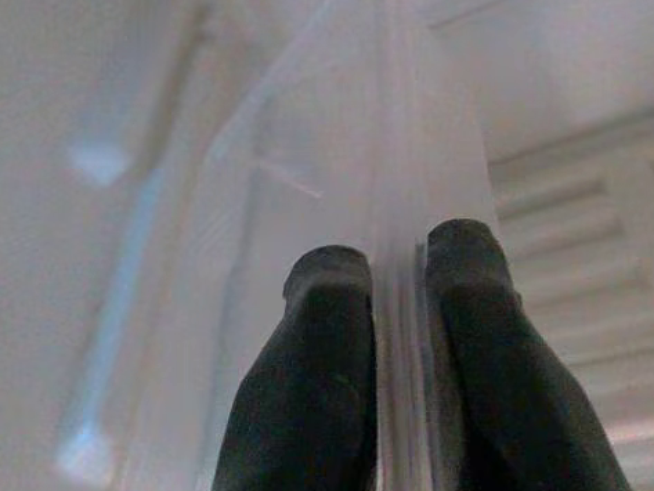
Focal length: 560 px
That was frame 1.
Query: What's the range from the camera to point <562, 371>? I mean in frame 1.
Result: Close to 64 millimeters.
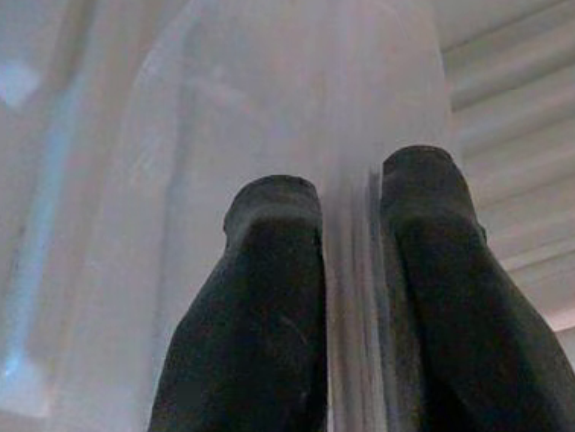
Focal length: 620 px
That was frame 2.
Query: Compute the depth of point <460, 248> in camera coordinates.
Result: That's 71 millimeters.
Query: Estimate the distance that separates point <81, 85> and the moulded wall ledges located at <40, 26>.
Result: Best guess: 22 millimeters.
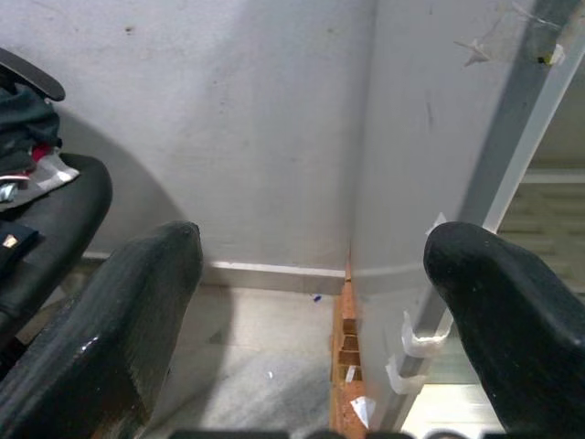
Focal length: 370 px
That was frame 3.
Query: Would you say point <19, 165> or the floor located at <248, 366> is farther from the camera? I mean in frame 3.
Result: The floor located at <248, 366>, I'd say.
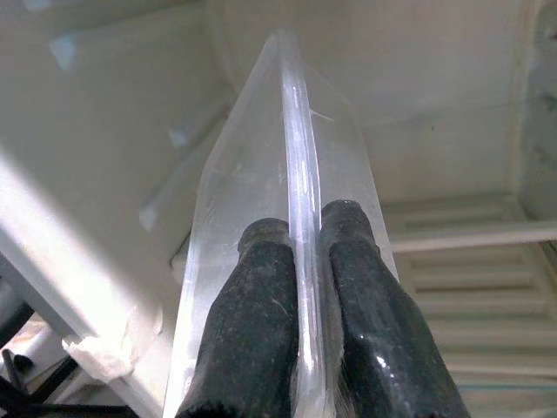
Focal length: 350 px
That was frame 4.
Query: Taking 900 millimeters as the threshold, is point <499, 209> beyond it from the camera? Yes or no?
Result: no
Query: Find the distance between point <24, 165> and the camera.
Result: Maybe 187 millimeters.
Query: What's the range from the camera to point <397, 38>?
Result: I'd estimate 381 millimeters.
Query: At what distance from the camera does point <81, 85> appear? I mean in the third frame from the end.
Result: Approximately 195 millimeters.
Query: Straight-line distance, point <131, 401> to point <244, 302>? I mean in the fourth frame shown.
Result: Close to 263 millimeters.
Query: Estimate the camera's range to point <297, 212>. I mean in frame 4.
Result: Depth: 88 millimeters.
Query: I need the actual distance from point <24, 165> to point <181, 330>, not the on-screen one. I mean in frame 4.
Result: About 123 millimeters.
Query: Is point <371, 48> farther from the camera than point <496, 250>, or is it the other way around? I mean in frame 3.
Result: Point <371, 48>, I'd say.
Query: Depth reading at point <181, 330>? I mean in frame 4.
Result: Its depth is about 169 millimeters.
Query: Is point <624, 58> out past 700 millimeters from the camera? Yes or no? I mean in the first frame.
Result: no
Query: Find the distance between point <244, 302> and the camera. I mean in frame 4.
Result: It's roughly 61 millimeters from the lens.
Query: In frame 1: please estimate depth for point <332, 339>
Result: Estimated at 67 millimeters.
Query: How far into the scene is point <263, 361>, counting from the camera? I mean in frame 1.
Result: The depth is 68 millimeters.
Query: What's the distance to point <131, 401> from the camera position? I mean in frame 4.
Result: Around 263 millimeters.
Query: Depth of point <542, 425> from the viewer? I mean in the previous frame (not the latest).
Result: Depth: 62 millimeters.
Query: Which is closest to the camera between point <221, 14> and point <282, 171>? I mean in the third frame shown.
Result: Point <221, 14> is in front.
